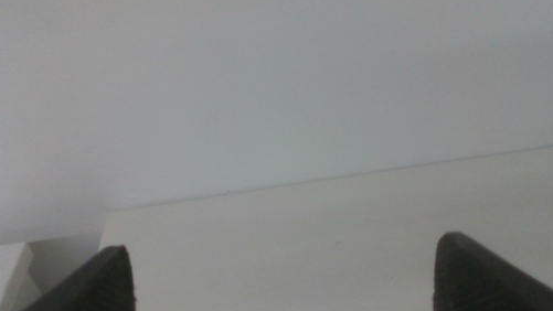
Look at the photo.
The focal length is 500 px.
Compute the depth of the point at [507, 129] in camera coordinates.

around 68.4 centimeters

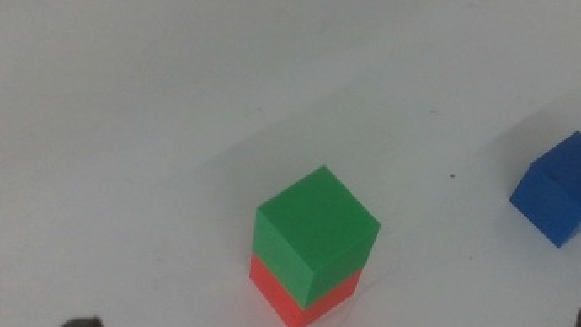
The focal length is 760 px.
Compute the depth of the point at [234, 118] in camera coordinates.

around 61.6 centimeters

